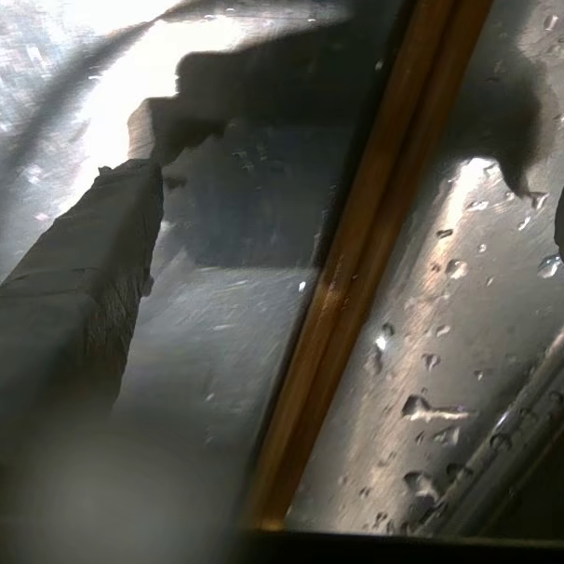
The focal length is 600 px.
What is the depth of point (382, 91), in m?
0.150
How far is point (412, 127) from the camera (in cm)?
15.1
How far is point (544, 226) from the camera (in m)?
0.173
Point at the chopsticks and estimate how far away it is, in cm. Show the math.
Position in the image: (388, 201)
Endpoints: (350, 193), (407, 215)
Apparent size = √((407 - 350)² + (215 - 193)²) = 61 px
Actual size ≈ 1.6 cm
Depth = focal length · actual size / apparent size = 600 · 1.6 / 61 = 15.7 cm
